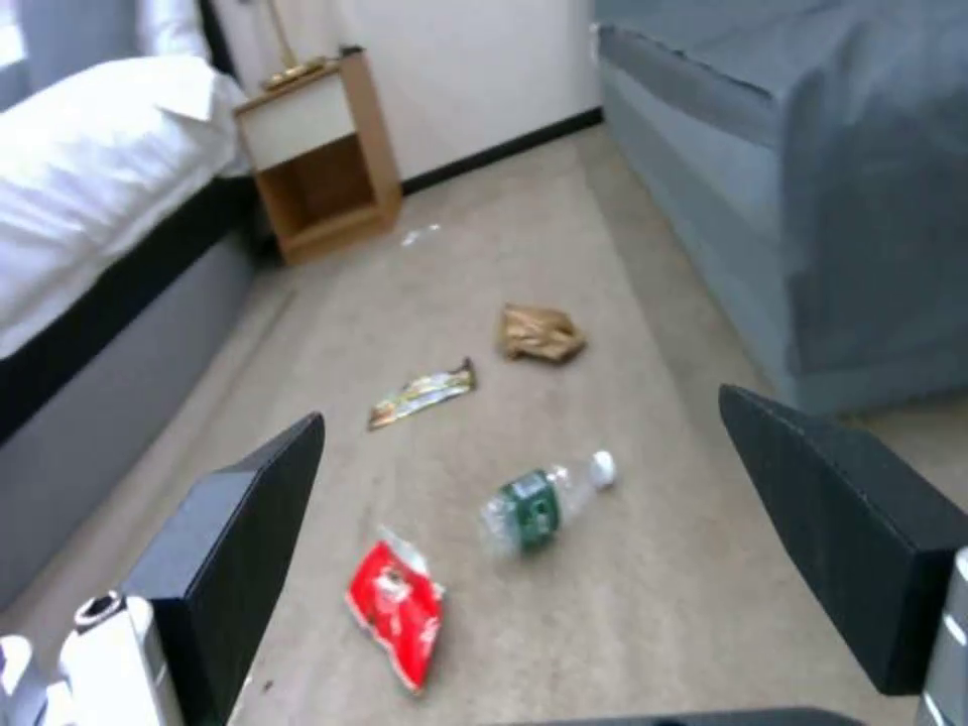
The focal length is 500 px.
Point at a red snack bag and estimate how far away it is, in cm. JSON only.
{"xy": [394, 598], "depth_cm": 55.9}
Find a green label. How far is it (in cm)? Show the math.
Pixel: (529, 495)
Edges: (513, 517), (557, 501)
Apparent span = √((557 - 513)² + (517 - 501)²) = 47 px
True span ≈ 5.4 cm
Distance = focal length × true span / apparent span = 500 × 5.4 / 47 = 57.4 cm
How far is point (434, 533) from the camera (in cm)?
67.1
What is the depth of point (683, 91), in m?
0.745
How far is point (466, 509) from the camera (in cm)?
68.6
